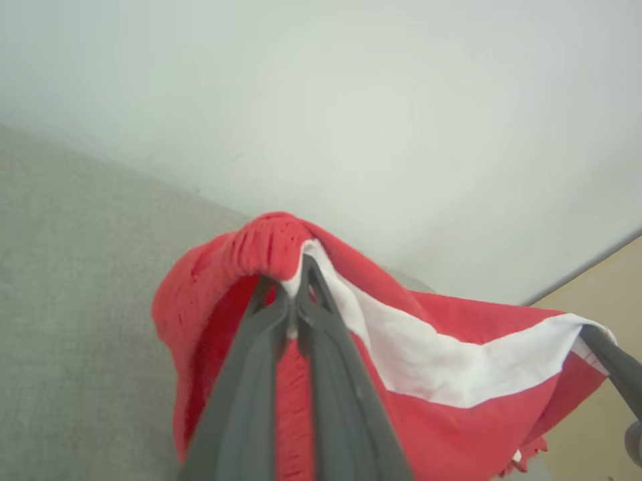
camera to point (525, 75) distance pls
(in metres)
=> ~0.625 meters.
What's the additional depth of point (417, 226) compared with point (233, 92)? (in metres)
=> ~0.343 meters.
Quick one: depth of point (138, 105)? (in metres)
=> ~0.434 meters.
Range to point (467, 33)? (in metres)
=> ~0.534 meters.
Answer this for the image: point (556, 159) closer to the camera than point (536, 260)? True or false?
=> True.
